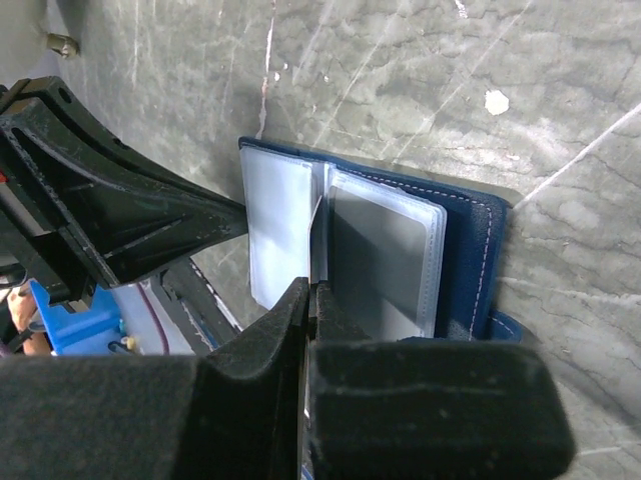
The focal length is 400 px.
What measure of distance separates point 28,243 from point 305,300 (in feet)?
0.47

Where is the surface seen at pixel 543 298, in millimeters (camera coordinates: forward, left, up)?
(122, -67, -19)

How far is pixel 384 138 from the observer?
15.2 cm

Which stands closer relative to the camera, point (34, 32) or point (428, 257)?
point (428, 257)

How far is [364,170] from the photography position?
162 mm

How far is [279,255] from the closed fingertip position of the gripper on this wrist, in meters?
0.07

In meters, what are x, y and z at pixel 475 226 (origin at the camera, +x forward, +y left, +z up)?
(0.127, -0.048, 0.003)

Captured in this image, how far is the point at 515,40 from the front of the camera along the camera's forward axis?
108 mm

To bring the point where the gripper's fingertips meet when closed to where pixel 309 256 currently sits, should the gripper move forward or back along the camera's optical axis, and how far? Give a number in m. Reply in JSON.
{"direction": "forward", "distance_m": 0.037}

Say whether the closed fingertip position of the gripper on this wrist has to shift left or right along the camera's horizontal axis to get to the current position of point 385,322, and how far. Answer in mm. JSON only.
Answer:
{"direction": "right", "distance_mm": 28}

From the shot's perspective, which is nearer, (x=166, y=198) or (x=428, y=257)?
(x=428, y=257)

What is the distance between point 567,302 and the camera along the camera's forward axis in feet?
0.38

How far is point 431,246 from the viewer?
13.5 centimetres

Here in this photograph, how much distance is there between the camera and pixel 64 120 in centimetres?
17.5

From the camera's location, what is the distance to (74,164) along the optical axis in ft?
0.54

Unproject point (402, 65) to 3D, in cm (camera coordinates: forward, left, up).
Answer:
(13.7, -2.6, 6.0)

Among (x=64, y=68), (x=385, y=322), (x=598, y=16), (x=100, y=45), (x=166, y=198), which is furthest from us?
(x=64, y=68)

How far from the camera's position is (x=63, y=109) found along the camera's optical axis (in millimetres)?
174

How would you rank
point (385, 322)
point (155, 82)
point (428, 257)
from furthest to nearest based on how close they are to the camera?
point (155, 82) > point (385, 322) > point (428, 257)

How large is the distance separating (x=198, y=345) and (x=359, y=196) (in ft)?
0.98

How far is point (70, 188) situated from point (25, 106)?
37 mm

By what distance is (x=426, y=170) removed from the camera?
0.465 feet

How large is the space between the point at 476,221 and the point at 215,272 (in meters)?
0.24

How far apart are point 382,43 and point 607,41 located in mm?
71

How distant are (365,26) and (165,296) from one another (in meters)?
0.38

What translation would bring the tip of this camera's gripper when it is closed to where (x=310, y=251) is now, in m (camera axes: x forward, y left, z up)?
(0.035, 0.005, 0.010)
